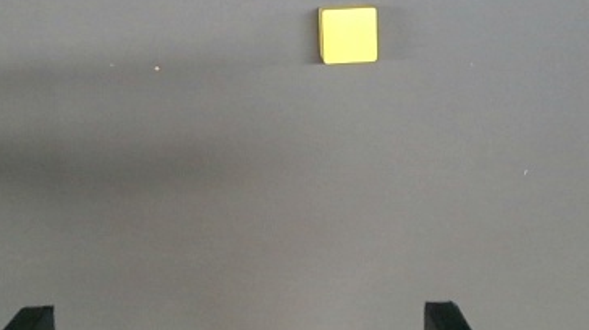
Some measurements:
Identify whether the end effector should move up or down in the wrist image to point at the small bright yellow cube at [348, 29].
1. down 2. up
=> 2. up
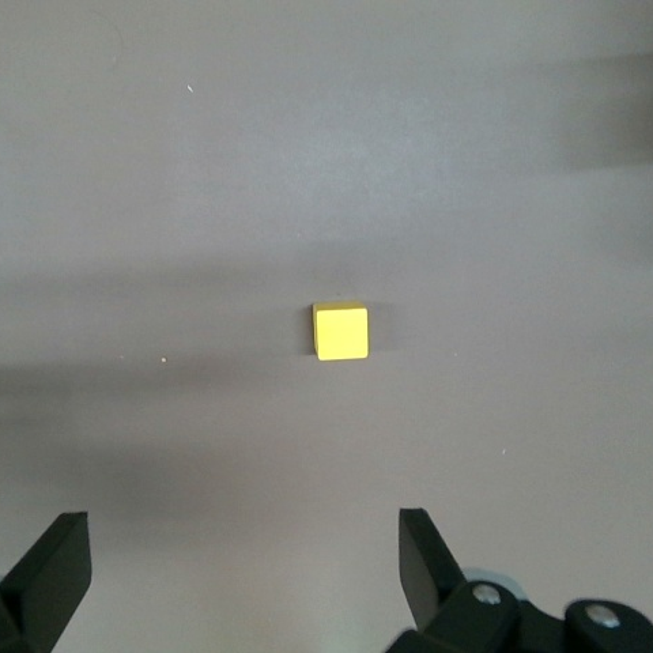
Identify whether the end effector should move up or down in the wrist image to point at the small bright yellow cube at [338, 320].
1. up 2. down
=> 1. up
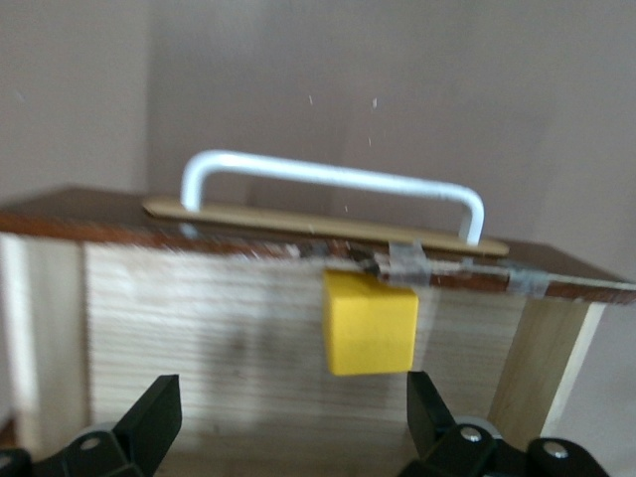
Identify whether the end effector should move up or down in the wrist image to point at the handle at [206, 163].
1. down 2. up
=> 2. up
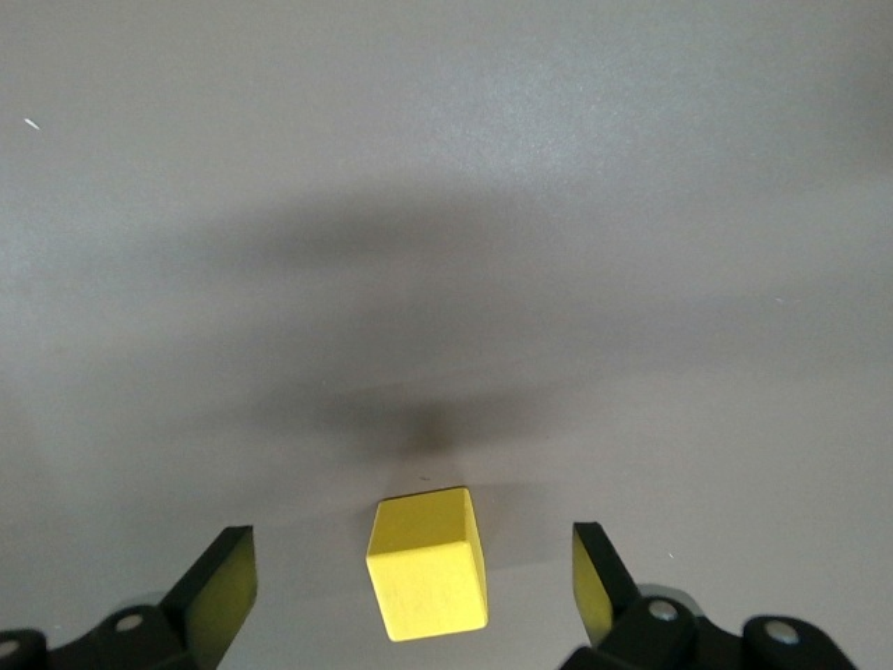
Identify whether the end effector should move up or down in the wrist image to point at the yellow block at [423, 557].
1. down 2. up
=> 1. down
